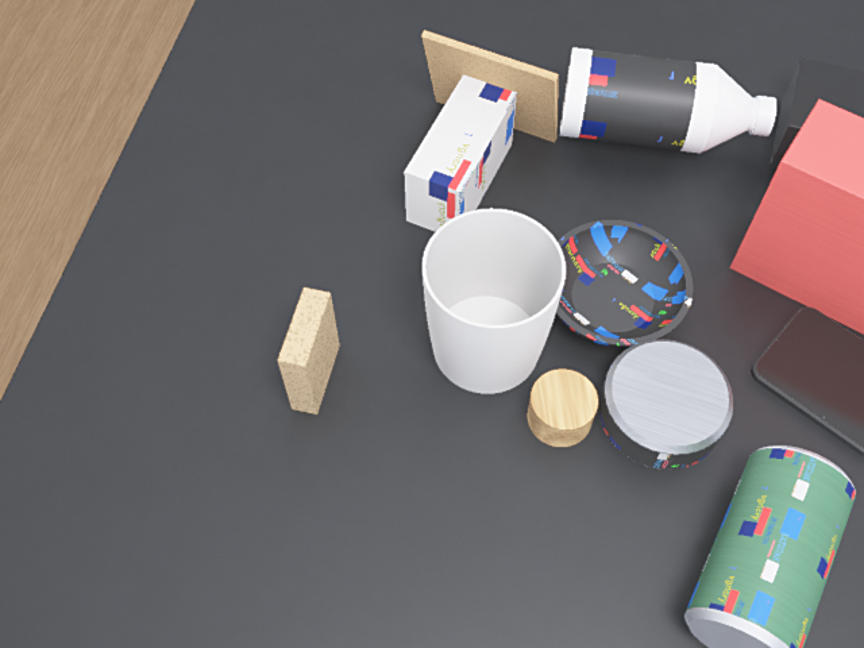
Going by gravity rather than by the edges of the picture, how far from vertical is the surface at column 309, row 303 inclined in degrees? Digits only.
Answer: 90
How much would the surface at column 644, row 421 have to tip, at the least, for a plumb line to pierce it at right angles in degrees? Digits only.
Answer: 0
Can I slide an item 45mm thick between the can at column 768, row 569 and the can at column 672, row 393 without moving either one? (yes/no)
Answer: no
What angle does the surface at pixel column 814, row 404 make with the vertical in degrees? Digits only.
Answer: 89
